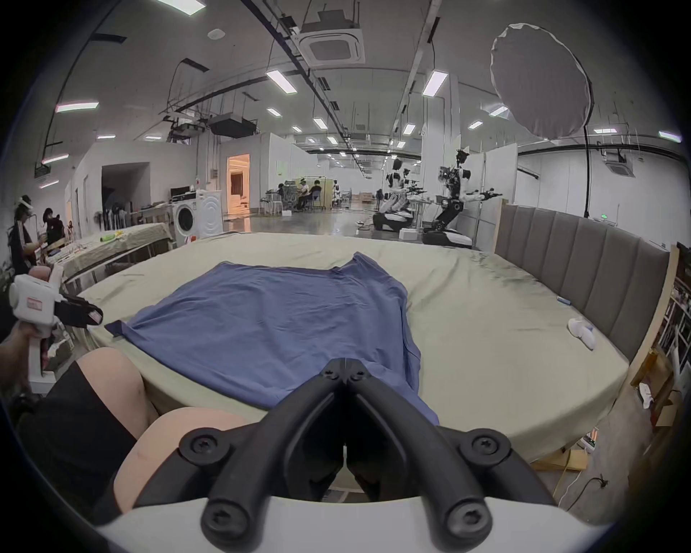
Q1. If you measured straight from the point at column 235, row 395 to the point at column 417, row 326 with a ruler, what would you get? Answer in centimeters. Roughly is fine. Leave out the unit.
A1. 36

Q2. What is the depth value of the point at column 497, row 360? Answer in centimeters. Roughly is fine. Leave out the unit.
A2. 30

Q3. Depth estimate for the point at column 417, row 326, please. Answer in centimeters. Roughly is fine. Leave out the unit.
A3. 41

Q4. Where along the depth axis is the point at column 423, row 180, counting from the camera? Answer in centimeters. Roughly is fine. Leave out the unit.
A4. 567

